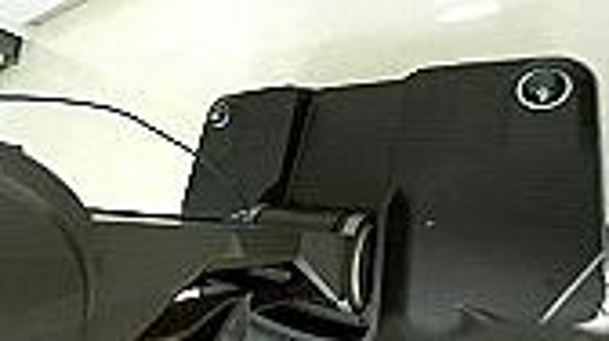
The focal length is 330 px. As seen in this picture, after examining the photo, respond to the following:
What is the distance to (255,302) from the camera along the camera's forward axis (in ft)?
1.048

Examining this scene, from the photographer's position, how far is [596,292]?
33.6 cm

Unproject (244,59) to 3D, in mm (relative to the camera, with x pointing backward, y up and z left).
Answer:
(-1055, 355, 191)

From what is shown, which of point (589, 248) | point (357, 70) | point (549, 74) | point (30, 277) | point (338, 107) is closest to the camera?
point (30, 277)

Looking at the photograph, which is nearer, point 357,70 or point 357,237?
point 357,237

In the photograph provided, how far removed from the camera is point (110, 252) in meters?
0.165

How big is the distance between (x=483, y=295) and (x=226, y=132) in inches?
20.15

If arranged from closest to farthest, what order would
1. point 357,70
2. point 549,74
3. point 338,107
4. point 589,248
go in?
point 589,248 < point 549,74 < point 338,107 < point 357,70

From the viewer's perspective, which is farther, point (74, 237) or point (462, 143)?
point (462, 143)

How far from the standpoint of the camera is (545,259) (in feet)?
1.201

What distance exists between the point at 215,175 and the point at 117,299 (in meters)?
0.482

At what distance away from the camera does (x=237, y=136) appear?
2.116 ft

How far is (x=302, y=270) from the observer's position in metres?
0.329

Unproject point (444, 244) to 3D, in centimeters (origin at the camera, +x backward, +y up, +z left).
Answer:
(-41.0, -9.4, -17.5)

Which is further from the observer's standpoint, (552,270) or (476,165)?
(476,165)

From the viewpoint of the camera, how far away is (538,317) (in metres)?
0.354

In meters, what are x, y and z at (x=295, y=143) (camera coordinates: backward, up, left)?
(-0.592, 0.048, 0.015)

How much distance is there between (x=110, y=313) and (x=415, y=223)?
35.6 centimetres

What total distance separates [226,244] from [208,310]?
68mm

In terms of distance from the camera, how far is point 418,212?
1.408ft

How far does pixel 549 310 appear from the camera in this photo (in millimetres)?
350

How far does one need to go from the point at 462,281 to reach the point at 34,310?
0.406 metres

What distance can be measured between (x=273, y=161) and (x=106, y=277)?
422 mm
